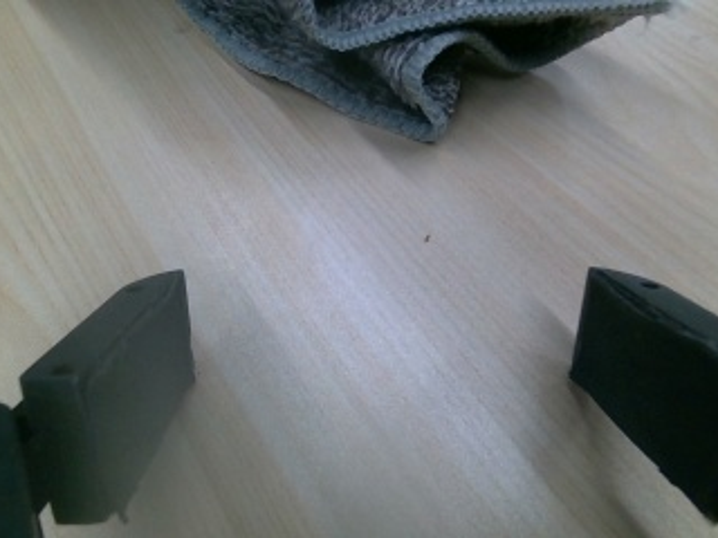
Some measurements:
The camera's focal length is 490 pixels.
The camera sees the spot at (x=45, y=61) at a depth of 147 millimeters.
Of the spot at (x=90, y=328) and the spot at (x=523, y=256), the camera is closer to the spot at (x=90, y=328).
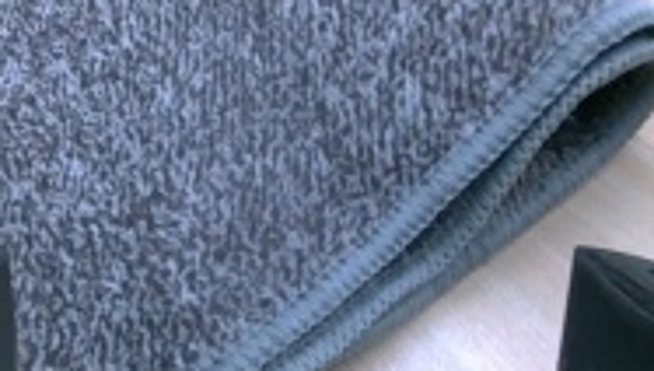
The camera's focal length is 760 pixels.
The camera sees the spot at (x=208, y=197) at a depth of 127 millimeters.
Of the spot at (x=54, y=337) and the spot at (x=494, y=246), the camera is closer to the spot at (x=54, y=337).
